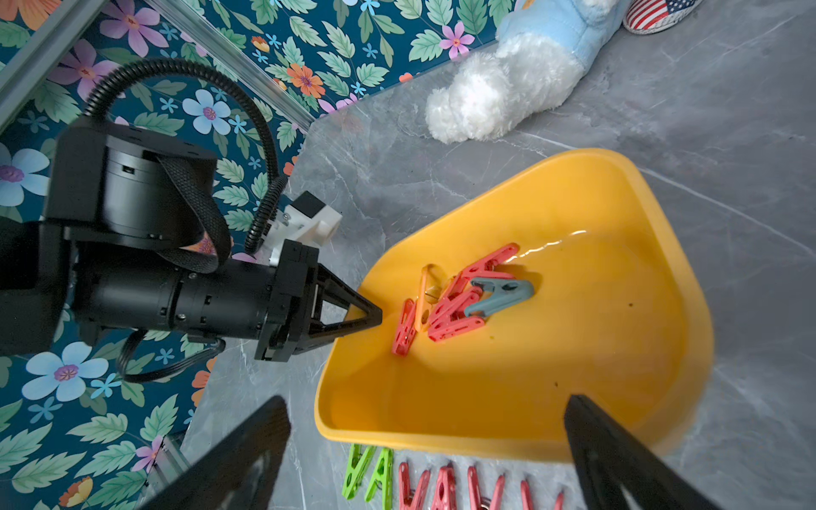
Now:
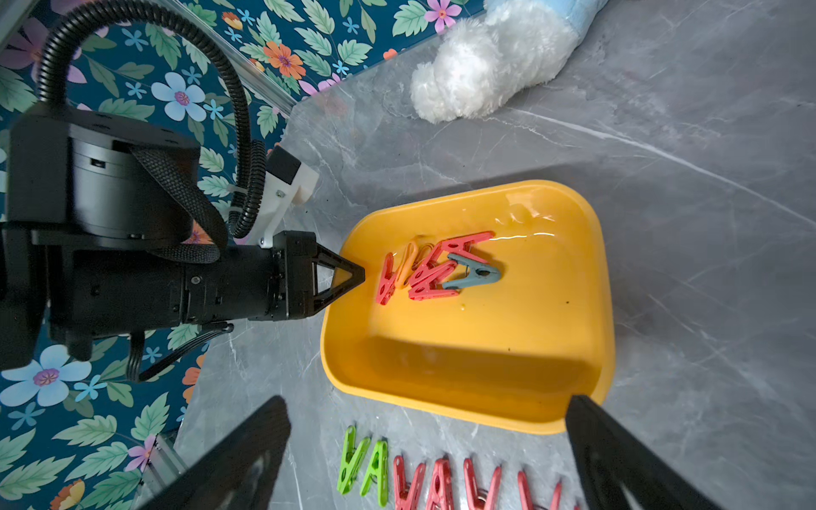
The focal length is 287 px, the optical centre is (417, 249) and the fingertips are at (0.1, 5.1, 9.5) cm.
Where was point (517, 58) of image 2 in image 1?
[526, 87]
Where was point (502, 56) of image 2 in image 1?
[512, 86]
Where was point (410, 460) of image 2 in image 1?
[415, 467]
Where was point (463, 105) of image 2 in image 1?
[475, 129]
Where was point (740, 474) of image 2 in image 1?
[738, 488]
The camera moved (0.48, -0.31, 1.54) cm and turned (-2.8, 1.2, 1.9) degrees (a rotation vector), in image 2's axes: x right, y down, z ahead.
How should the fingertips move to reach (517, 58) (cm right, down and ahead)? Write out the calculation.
Same point in image 1: (526, 87)
Lens distortion: small
With the camera's turn undone = (526, 87) rotated by (2.8, -1.2, -1.9) degrees = (517, 66)
Parallax in y = 66 - 58 = 8 px, too small to triangulate
Estimated depth ≈ 24.1 cm
Right of the camera ≈ 8.4 cm
Down from the camera ≈ -15.1 cm
Offset = (right, down, depth) - fingertips = (8.4, -15.1, 24.1) - (0.1, 5.1, 9.5) = (8.3, -20.2, 14.6) cm
Between the fingers? no
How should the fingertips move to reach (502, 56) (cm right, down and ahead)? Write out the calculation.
Same point in image 1: (512, 86)
Lens distortion: small
With the camera's turn undone = (512, 86) rotated by (2.8, -1.2, -1.9) degrees = (502, 65)
Parallax in y = 65 - 56 = 9 px, too small to triangulate
Estimated depth ≈ 22.8 cm
Right of the camera ≈ 6.7 cm
Down from the camera ≈ -14.4 cm
Offset = (right, down, depth) - fingertips = (6.7, -14.4, 22.8) - (0.1, 5.1, 9.5) = (6.6, -19.5, 13.3) cm
Between the fingers? no
